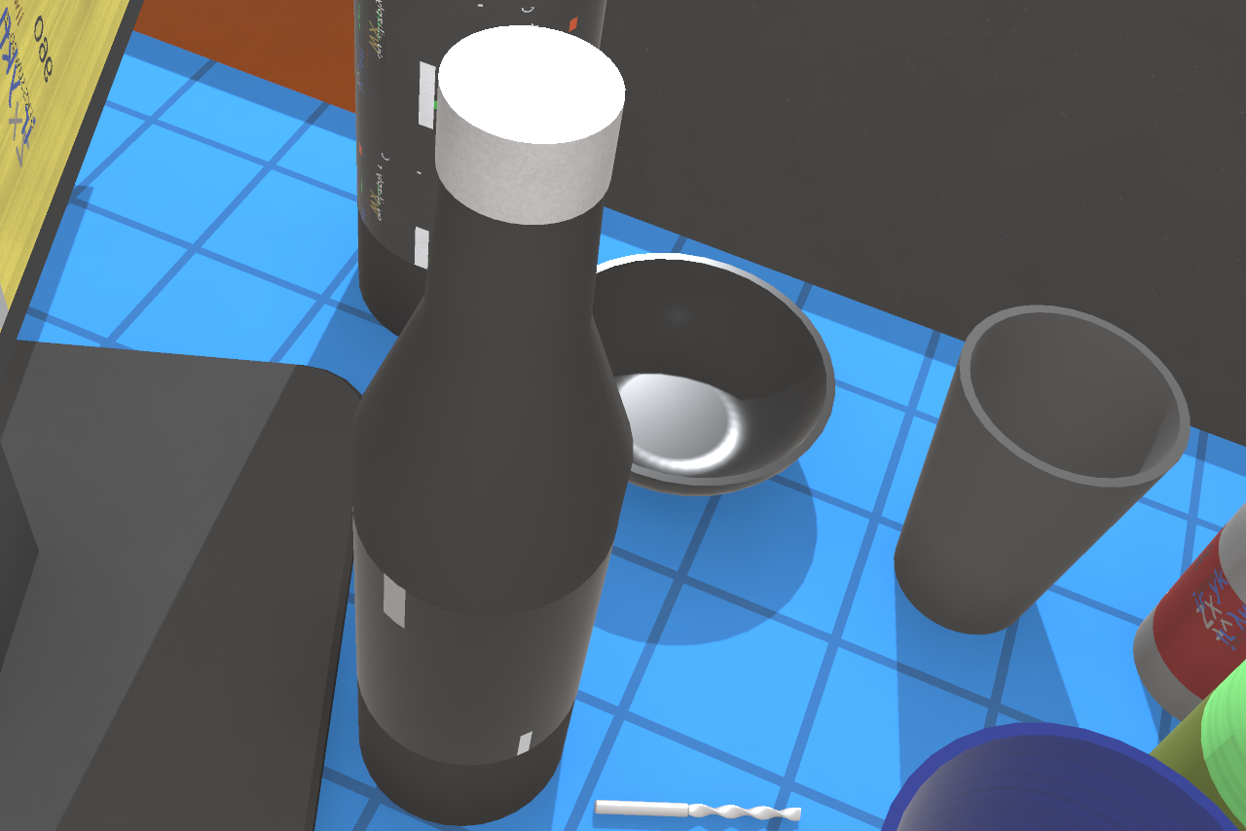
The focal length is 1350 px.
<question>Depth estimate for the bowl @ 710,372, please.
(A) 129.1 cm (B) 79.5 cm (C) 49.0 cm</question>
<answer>(C)</answer>
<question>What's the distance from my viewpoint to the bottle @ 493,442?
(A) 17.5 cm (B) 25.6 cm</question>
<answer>(B)</answer>
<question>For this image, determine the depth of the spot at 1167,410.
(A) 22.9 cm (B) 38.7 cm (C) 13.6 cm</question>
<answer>(B)</answer>
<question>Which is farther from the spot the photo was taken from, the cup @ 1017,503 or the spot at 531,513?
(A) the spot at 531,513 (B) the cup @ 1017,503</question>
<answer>(B)</answer>
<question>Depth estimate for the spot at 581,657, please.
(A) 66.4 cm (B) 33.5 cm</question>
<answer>(B)</answer>
